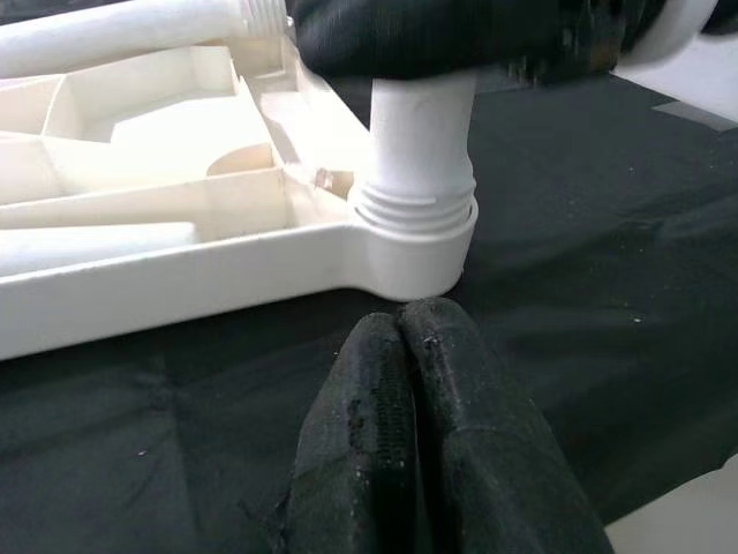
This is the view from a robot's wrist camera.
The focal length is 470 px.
Question: What's the spatial distance between the socket @ 415,230 and pixel 104,489 (centimeters)? Roughly is fine. Digits only.
Answer: 14

Question: Compute the depth of pixel 104,489 in camera coordinates. (in centimeters) Roughly is fine. Digits only.
Answer: 15

Question: Compute the norm of the vector from pixel 243,260 to pixel 633,189. (in centimeters) Roughly is fine. Digits only.
Answer: 25

Question: Estimate how far from the lens the socket @ 415,230 is. (in centimeters) Roughly is fine. Digits only.
Answer: 18

Question: Looking at this photo, would you say pixel 308,269 is nearer to the camera than pixel 633,189?
Answer: yes

Question: please estimate depth for pixel 703,281
(in centimeters) Roughly is fine. Digits only.
Answer: 24

Question: Pixel 219,353 — depth (centimeters)? Roughly is fine. Digits only.
Answer: 19

Question: Which one is farther, camera-wise: pixel 716,323 or pixel 243,260?
Answer: pixel 716,323

